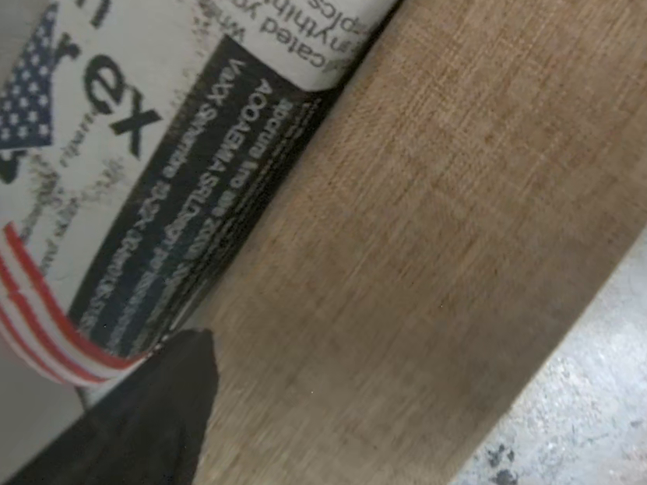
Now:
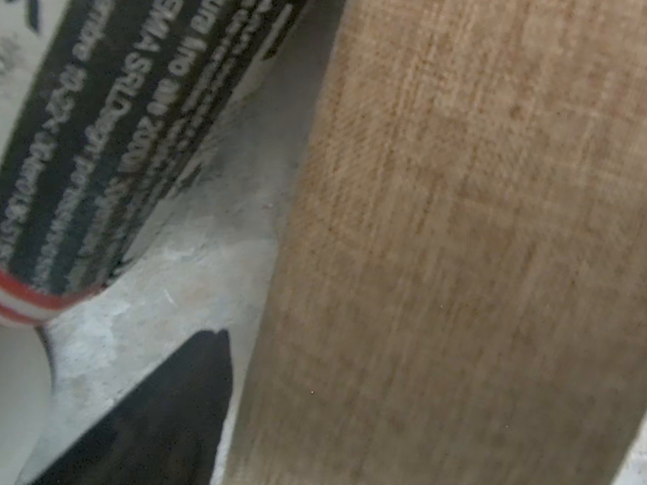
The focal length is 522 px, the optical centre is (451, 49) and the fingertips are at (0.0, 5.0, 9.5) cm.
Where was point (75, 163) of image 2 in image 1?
[154, 253]
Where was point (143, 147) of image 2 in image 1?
[205, 239]
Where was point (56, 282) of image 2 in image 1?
[124, 347]
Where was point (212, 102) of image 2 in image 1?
[254, 203]
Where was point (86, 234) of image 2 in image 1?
[154, 307]
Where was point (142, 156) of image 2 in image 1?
[202, 246]
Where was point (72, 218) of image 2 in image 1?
[146, 294]
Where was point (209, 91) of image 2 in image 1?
[254, 196]
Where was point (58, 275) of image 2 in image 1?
[126, 341]
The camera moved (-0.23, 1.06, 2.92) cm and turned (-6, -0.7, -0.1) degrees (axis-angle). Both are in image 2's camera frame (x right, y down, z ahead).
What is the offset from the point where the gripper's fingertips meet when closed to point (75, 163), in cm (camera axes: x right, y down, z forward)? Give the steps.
In image 1: (154, 253)
Lens distortion: small
With the camera's turn undone = (154, 253) rotated by (6, 0.7, 0.1) degrees = (172, 191)
Disparity in x = 172 - 75 = 97 px
Pixels from centre = 172 - 451 = -279 px
Depth = (focal length * move right - pixels from centre * move ahead) / disparity = (522 * (-0.23) - (-279) * 2.92) / 97 = (-120.06 - (-814.68)) / 97 = 694.62 / 97 = 7.2 cm
Right of the camera ~ -5.1 cm
Down from the camera ~ 1.4 cm
From the fingertips = (right, down, depth) - fingertips = (-5.1, 1.4, 7.2) - (0.0, 5.0, 9.5) = (-5.1, -3.6, -2.3) cm
Would the fingertips close on that exact spot? no
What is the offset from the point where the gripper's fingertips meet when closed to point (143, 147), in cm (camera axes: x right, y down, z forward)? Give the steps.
In image 1: (205, 239)
Lens distortion: small
With the camera's turn undone = (205, 239) rotated by (6, 0.7, 0.1) degrees = (220, 178)
Disparity in x = 220 - 143 = 77 px
Pixels from centre = 220 - 451 = -231 px
Depth = (focal length * move right - pixels from centre * move ahead) / disparity = (522 * (-0.23) - (-231) * 2.92) / 77 = (-120.06 - (-674.52)) / 77 = 554.46 / 77 = 7.2 cm
Right of the camera ~ -4.2 cm
Down from the camera ~ 1.2 cm
From the fingertips = (right, down, depth) - fingertips = (-4.2, 1.2, 7.2) - (0.0, 5.0, 9.5) = (-4.2, -3.8, -2.3) cm
Would the fingertips close on that exact spot? no
